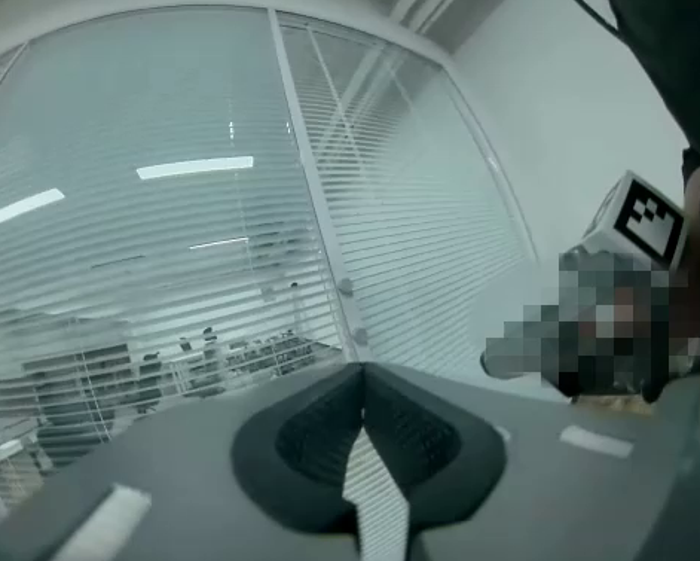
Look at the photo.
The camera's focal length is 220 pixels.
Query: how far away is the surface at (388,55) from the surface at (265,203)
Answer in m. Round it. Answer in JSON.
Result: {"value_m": 0.95}
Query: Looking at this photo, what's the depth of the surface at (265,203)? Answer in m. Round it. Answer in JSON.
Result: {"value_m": 0.42}
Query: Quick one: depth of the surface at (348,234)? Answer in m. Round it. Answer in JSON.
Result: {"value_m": 0.50}
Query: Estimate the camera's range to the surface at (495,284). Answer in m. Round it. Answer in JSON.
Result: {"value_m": 0.70}
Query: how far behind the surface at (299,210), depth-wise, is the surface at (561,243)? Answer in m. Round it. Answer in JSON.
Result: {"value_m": 0.38}
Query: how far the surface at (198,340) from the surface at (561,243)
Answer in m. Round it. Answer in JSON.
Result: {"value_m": 1.40}
